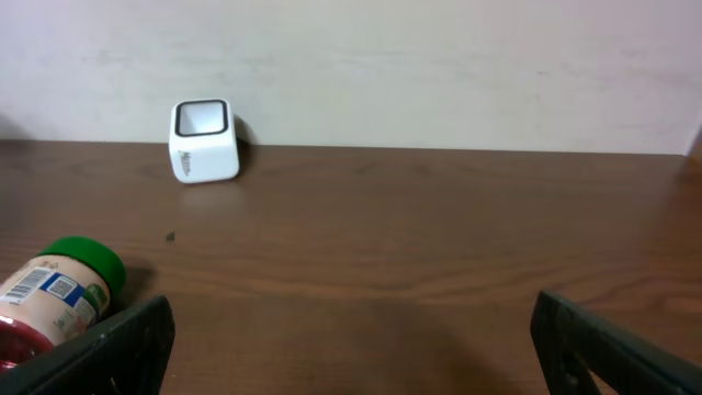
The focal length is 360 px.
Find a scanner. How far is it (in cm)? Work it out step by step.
Position in the image: (203, 139)
Opposite edges: (169, 144), (235, 137)
Size in pixels = √((235 - 169)² + (144 - 137)²) = 66 px
Physical size ≈ 8.6 cm
Depth = focal length × physical size / size in pixels = 360 × 8.6 / 66 = 46.9 cm
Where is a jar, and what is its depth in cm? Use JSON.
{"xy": [55, 291], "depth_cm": 24.4}
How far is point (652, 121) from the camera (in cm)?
55.7
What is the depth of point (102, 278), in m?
0.276
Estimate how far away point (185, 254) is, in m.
0.369
